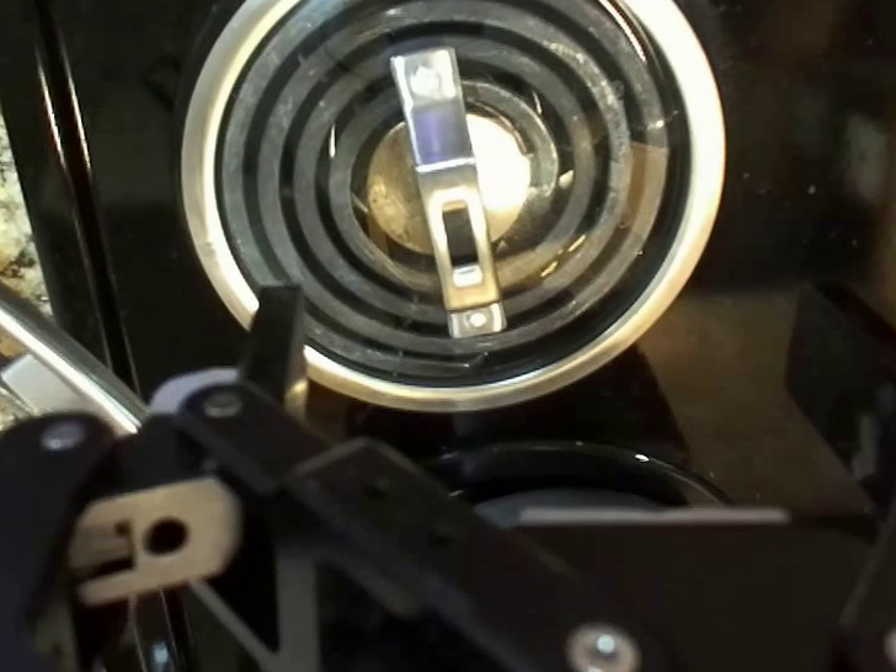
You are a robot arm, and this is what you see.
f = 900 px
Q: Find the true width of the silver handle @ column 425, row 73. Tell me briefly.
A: About 0.017 meters, judging by the image.
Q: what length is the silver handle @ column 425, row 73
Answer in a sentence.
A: I'd put the silver handle @ column 425, row 73 at 0.097 meters.
